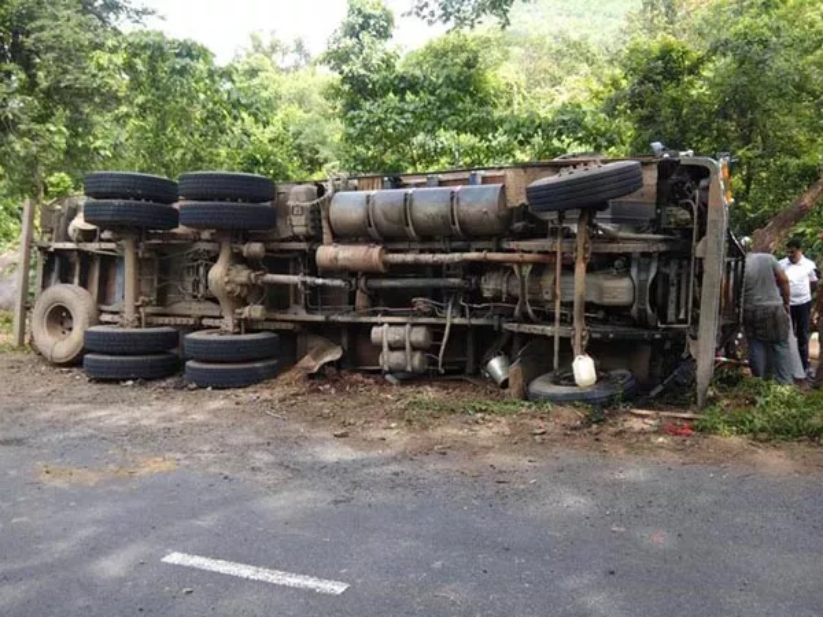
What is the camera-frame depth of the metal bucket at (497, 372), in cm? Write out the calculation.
Edge pixels: (499, 354), (499, 387)
Physical size across the view ≈ 30.4 cm
Size in the image = 387 - 354 = 33 px
Focal length ≈ 780 px
Depth = focal length · physical size / size in the image = 780 · 30.4 / 33 = 718.5 cm
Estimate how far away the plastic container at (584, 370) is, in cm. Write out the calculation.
Edge pixels: (584, 353), (584, 387)
Physical size across the view ≈ 27.2 cm
Size in the image = 387 - 353 = 34 px
Depth = focal length · physical size / size in the image = 780 · 27.2 / 34 = 624.0 cm
